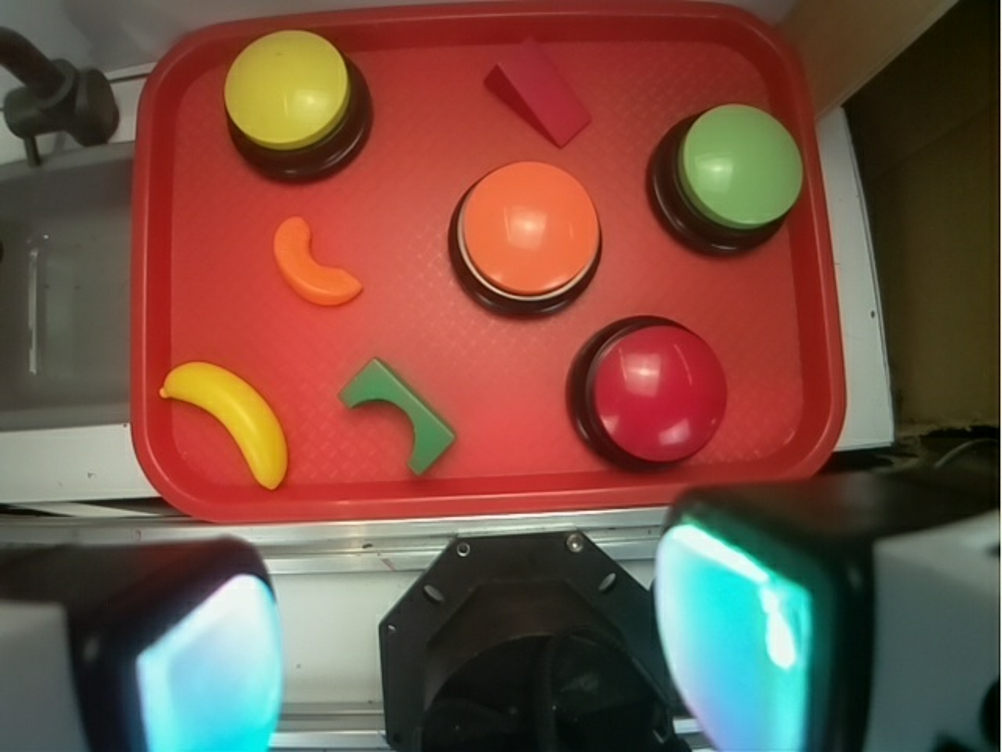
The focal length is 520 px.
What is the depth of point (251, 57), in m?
0.281
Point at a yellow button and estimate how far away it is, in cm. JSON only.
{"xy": [291, 99], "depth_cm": 27.9}
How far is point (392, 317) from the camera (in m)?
0.303
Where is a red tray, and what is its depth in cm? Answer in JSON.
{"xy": [470, 491], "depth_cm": 28.7}
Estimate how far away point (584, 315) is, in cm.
30.4
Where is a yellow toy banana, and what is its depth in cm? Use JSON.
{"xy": [230, 419], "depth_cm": 27.2}
